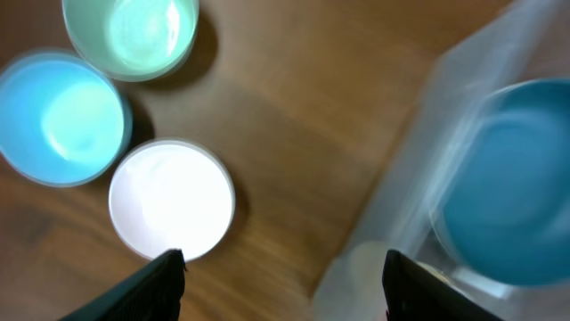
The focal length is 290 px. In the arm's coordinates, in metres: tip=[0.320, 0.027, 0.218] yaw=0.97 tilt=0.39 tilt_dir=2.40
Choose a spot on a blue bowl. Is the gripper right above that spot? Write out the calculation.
Blue bowl: at (66, 119)
Going straight down, the gripper lands at: (273, 175)
Gap right in the image: about -0.221 m
Gap up in the image: about 0.059 m
Image right, in the arm's axes = (cos(yaw), sin(yaw)) = (cos(0.97), sin(0.97)) = (0.565, 0.825)
Image up, in the arm's axes = (-sin(yaw), cos(yaw)) = (-0.825, 0.565)
Move = gap right * image right + gap up * image up = -0.221 * (0.565, 0.825) + 0.059 * (-0.825, 0.565) = (-0.174, -0.149) m
Target = tip + move = (0.320, 0.027) + (-0.174, -0.149) = (0.146, -0.122) m
Distance to move = sqrt((-0.174)^2 + (-0.149)^2) = 0.229 m
Lined up (within 0.02 m)? 0.229 >= 0.02, so no
